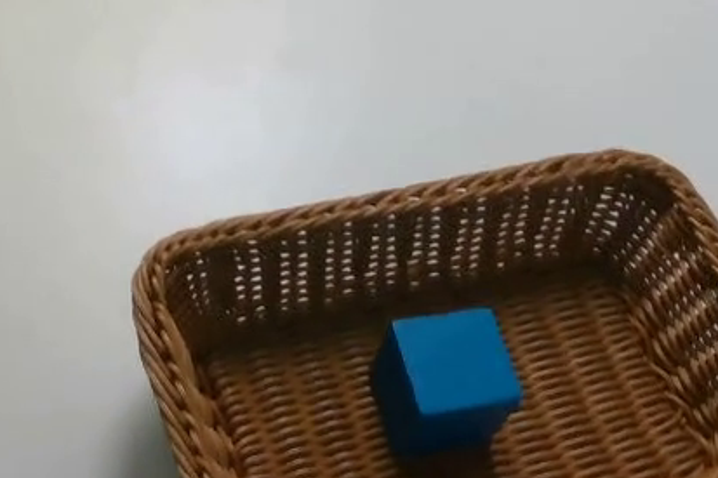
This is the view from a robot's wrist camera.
<question>Does the blue cube fit in 10 centimetres of space side to side? Answer yes or no.</question>
<answer>Yes</answer>
<question>Which is closer: the brown woven wicker basket, the blue cube?</question>
<answer>The blue cube</answer>
<question>Estimate how far the blue cube @ (447, 388) lies from the brown woven wicker basket @ (671, 418) in the physical scene.</question>
<answer>14.7 centimetres</answer>
